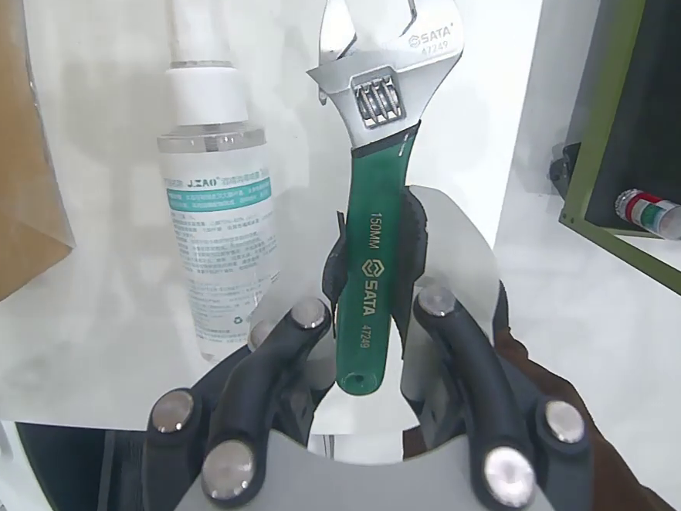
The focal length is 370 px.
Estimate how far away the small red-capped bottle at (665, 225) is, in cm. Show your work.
Actual span ~ 6.7 cm
Edges: (661, 239), (674, 202)
Span in the image = sqrt((674 - 661)**2 + (239 - 202)**2) = 39 px
Distance = focal length * actual span / span in the image = 370 * 6.7 / 39 = 63.6 cm
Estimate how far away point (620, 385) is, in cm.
107.2
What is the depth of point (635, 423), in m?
1.136
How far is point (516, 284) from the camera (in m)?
0.914
